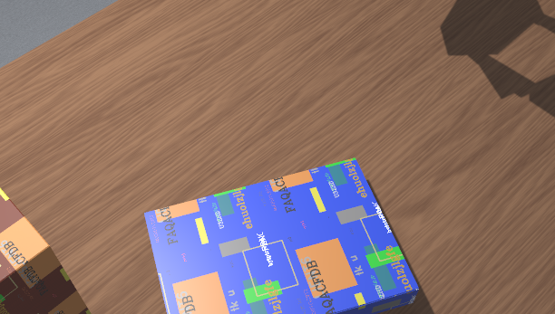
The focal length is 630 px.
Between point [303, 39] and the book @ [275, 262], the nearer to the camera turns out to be the book @ [275, 262].
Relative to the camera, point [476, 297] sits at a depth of 25.1 inches.
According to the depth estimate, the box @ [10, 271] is 18.5 inches from the camera.
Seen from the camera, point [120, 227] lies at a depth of 26.8 inches.
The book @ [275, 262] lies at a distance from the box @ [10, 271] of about 9.9 inches.
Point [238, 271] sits 24.2 inches from the camera.
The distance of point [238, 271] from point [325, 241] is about 3.6 inches.
